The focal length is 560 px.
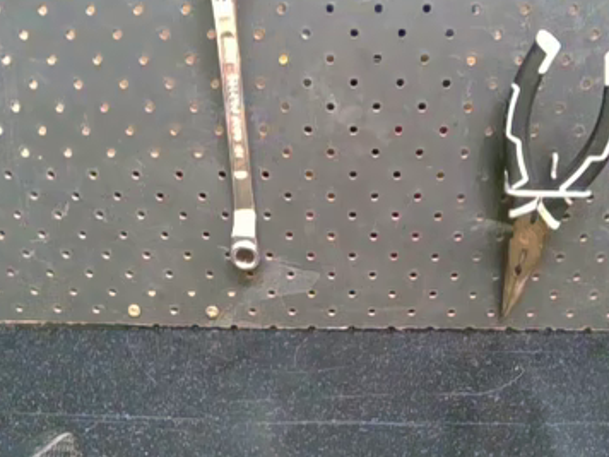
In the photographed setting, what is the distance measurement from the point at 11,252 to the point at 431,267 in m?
0.267

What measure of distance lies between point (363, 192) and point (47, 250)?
0.666 feet

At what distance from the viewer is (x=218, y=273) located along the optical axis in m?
0.356

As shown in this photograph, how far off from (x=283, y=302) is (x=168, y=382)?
3.37 inches

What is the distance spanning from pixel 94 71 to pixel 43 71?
2.9cm

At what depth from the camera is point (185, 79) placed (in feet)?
1.040

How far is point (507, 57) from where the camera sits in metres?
0.301

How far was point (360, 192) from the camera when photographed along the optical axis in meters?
0.332

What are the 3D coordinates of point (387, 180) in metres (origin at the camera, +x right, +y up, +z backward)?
(0.050, 0.028, -0.328)

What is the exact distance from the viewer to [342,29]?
303 millimetres

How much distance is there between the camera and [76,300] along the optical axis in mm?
369

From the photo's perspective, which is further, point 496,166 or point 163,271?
point 163,271

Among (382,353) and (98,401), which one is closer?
(98,401)

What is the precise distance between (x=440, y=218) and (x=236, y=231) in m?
0.123

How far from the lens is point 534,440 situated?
10.85 inches

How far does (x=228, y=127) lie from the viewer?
31.6 cm

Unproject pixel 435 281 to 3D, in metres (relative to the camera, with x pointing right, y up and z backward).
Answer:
(0.084, -0.034, -0.348)

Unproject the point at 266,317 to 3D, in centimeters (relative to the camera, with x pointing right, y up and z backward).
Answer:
(-2.5, -5.9, -36.5)

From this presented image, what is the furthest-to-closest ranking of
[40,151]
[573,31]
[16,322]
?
[16,322]
[40,151]
[573,31]

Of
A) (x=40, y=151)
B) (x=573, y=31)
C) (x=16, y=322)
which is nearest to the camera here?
(x=573, y=31)

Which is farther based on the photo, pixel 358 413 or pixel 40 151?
pixel 40 151

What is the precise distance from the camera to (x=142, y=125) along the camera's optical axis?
0.327 meters

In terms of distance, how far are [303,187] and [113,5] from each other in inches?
5.54
